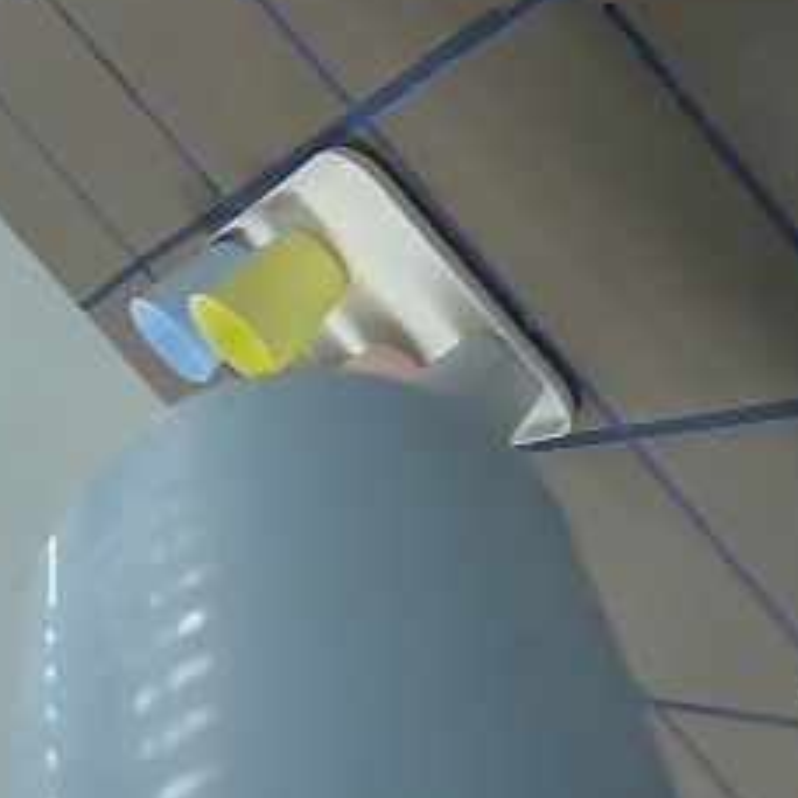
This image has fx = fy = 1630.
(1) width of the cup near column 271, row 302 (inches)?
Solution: 2.6 inches
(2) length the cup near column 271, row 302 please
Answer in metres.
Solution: 0.099 metres
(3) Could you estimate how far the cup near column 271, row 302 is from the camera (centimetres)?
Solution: 103.6 centimetres
